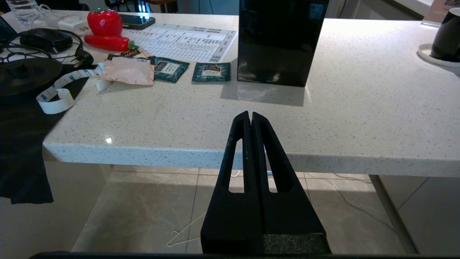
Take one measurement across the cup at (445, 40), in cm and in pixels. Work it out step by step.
Actual size ≈ 9.1 cm
Edges: (445, 17), (445, 60)
Size in the image = 60 - 17 = 43 px
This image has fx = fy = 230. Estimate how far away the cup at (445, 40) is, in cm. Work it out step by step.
Depth = focal length · actual size / size in the image = 230 · 9.1 / 43 = 48.7 cm
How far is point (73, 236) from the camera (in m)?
1.050
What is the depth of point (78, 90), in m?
0.417
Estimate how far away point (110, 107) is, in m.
0.386
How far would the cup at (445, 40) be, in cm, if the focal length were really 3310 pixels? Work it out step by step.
Depth = focal length · actual size / size in the image = 3310 · 9.1 / 43 = 700.5 cm
